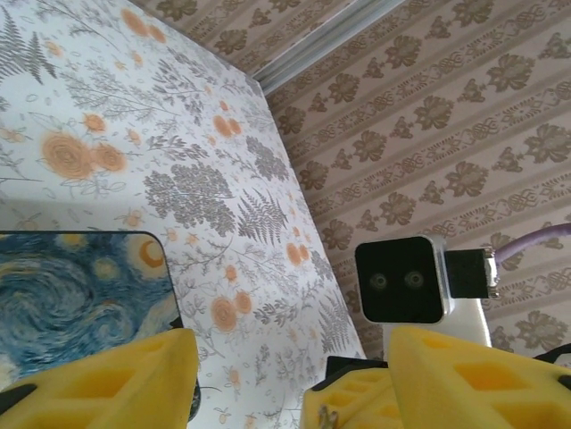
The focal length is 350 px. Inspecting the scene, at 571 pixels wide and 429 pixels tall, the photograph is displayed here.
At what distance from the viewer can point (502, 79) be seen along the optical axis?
0.604 metres

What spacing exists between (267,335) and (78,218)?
0.258 metres

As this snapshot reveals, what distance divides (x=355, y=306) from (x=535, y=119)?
0.469 metres

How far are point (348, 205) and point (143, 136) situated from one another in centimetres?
45.1

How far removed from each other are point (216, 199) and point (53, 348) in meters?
0.308

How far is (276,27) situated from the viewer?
690 mm

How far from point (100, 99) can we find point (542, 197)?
665mm

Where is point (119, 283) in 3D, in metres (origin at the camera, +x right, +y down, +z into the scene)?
(-0.104, 0.042, 0.214)

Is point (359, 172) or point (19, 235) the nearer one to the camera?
point (19, 235)

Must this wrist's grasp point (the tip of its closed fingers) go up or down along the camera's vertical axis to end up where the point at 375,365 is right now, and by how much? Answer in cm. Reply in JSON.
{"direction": "down", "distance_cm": 3.9}

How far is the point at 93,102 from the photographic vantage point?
354mm

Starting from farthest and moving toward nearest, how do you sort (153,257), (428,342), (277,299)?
(277,299) > (153,257) > (428,342)

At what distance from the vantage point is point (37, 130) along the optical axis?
291 mm

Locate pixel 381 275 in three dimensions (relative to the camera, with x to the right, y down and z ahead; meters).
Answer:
(0.047, 0.030, 0.175)

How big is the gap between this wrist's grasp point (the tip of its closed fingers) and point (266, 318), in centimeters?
37.2

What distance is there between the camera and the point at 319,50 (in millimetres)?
754

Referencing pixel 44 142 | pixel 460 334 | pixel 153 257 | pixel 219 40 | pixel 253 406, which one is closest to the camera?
pixel 460 334

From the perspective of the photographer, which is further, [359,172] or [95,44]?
[359,172]

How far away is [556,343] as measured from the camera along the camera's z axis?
22.22 inches

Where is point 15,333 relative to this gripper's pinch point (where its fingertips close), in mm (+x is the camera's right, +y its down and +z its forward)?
(-129, 21, 66)

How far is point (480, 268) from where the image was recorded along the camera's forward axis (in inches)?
6.19

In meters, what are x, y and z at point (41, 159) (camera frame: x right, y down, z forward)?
(-0.203, -0.046, 0.283)

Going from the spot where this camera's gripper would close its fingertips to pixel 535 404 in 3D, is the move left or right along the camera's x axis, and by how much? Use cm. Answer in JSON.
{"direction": "right", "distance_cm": 4.0}

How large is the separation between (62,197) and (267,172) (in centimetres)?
38.1

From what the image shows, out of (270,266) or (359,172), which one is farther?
(359,172)

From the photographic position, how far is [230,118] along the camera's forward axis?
1.954 feet

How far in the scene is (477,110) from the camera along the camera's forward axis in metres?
0.622
